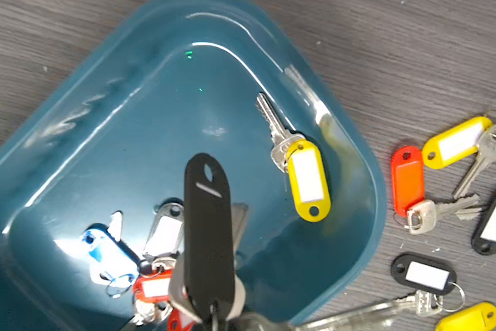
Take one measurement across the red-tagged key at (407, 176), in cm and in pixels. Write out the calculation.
Actual span ≈ 3.9 cm
Edges: (405, 147), (410, 206)
Span in the image = √((410 − 405)² + (206 − 147)²) = 59 px
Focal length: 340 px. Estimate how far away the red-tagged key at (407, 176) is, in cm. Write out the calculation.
Depth = focal length × actual span ÷ span in the image = 340 × 3.9 ÷ 59 = 22.5 cm
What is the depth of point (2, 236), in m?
0.230
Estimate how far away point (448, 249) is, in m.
0.243
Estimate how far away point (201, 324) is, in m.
0.091
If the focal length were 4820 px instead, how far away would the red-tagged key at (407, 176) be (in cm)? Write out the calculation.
Depth = focal length × actual span ÷ span in the image = 4820 × 3.9 ÷ 59 = 318.6 cm
